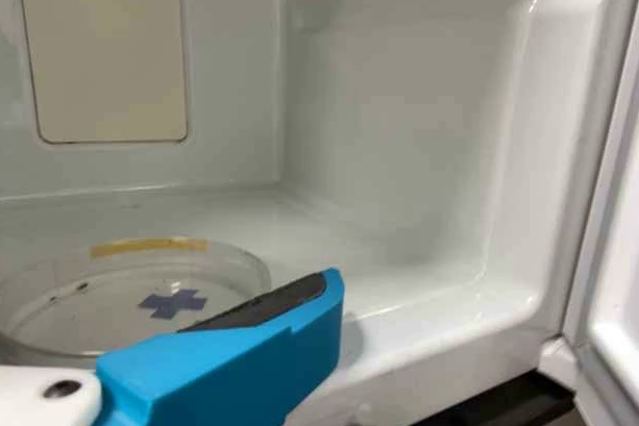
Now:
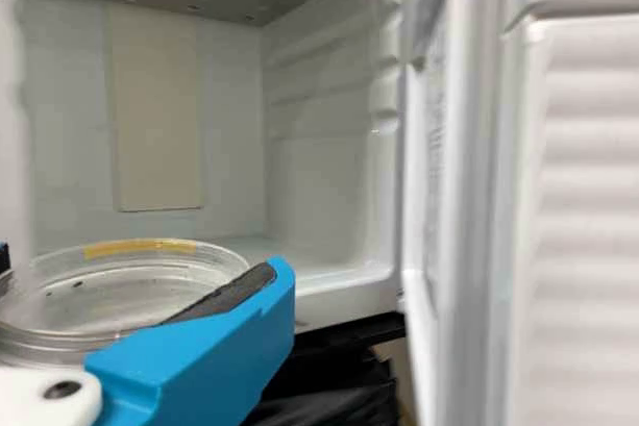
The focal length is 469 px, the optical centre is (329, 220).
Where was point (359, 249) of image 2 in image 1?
[464, 245]
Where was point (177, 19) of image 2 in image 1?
out of view
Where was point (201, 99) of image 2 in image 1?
out of view
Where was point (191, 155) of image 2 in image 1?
[162, 51]
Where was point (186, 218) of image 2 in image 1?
[156, 157]
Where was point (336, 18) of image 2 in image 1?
out of view
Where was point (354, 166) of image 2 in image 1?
[472, 82]
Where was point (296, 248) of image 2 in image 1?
[335, 219]
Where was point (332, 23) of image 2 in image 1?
out of view
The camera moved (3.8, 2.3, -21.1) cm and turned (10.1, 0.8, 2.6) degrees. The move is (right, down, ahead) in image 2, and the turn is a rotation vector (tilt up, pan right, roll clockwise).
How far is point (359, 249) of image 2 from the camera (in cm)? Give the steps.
In image 1: (464, 245)
Lens distortion: small
Without the rotation = (464, 245) rotated by (-10.1, -0.8, -2.6) degrees = (463, 323)
Parallax in x = 463 - 359 = 104 px
Pixels from centre = 463 - 329 = 134 px
Depth = (focal length * move right - pixels from centre * move ahead) / parallax = (469 * 3.8 - 134 * (-21.1)) / 104 = (1782.2 - (-2827.4)) / 104 = 4609.6 / 104 = 44.3 cm
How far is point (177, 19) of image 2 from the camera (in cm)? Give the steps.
In image 1: out of view, so can't triangulate
Depth ~ 52.2 cm
